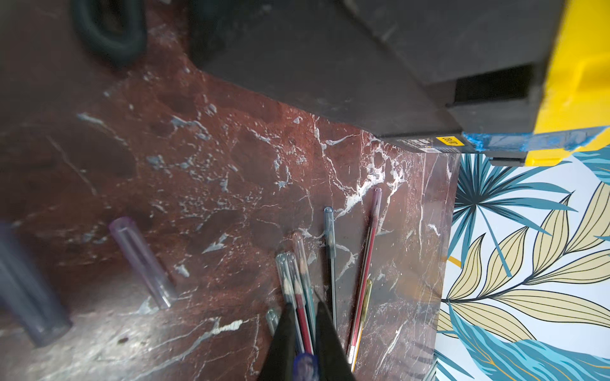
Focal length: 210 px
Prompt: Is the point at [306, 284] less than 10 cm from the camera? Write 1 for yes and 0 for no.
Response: 0

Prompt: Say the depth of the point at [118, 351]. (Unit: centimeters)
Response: That's 10.3 cm.

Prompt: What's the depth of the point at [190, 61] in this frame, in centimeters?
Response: Looks like 11.3 cm.

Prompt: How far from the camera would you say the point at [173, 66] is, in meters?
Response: The point at [173, 66] sits about 0.108 m away.

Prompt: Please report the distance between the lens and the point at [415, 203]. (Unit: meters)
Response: That's 0.391 m.

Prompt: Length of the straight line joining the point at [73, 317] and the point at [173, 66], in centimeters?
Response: Close to 11.6 cm.

